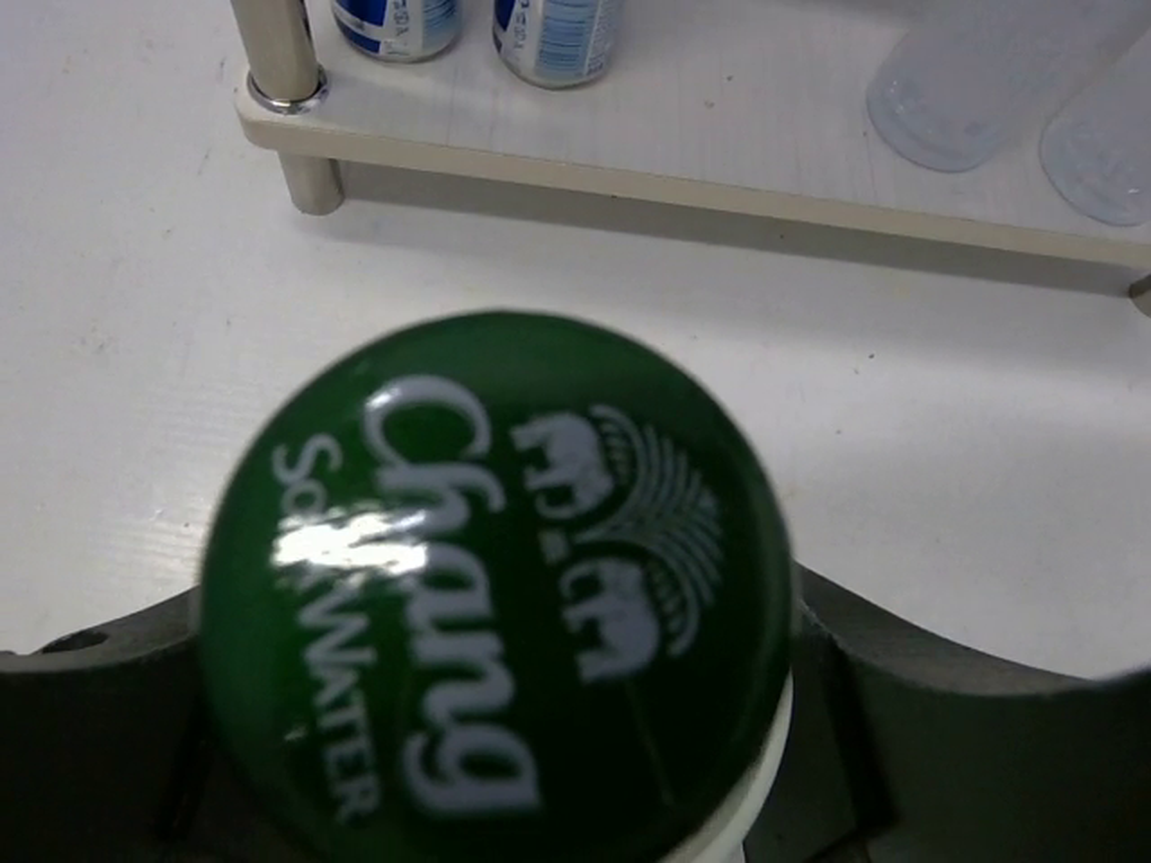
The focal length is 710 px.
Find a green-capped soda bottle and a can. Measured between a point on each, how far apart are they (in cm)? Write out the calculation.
Green-capped soda bottle: pixel (497, 612), depth ≈ 7.0 cm
Can: pixel (558, 44), depth ≈ 27.4 cm
Gap across the image ≈ 17.1 cm
Depth gap = 27.4 - 7.0 = 20.4 cm
Total distance = √(gap across the image² + depth gap²) = √(17.1² + 20.4²) = 26.6 cm
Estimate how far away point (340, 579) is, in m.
0.069
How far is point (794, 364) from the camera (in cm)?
34.4
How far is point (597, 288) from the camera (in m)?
0.340
